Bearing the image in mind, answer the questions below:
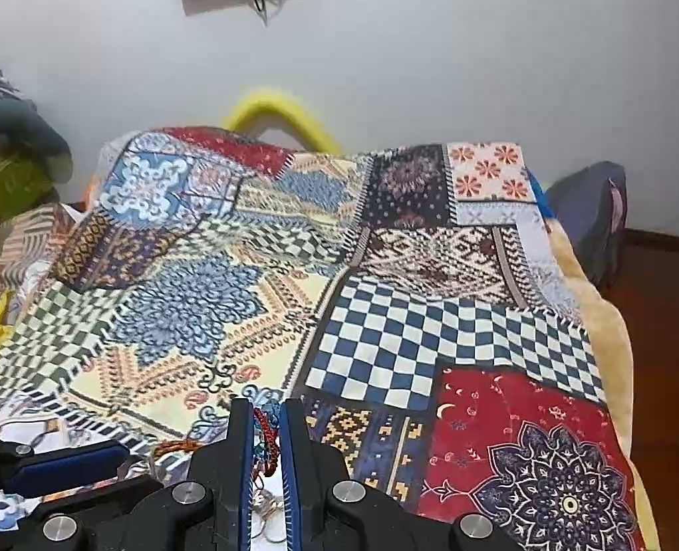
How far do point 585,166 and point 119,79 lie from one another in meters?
1.703

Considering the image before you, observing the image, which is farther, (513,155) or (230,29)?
(230,29)

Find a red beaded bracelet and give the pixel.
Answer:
(268, 434)

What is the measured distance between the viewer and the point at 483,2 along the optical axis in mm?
997

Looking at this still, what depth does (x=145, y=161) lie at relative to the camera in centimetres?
57.7

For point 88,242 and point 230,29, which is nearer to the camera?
point 88,242

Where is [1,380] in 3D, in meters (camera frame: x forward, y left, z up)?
(0.317, 0.354, -0.108)

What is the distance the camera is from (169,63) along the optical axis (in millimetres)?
1203

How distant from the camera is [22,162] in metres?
1.276

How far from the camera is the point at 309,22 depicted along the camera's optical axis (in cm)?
110.7

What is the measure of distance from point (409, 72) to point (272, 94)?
452 mm

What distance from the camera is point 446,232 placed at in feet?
1.822

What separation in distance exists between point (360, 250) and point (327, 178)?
21.4 centimetres

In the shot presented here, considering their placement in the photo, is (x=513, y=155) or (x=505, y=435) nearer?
(x=505, y=435)

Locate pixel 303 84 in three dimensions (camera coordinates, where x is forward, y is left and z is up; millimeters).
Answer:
(1234, 93, 621)

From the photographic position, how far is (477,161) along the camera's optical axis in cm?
61.9

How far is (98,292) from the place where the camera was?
435mm

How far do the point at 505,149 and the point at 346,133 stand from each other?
784 mm
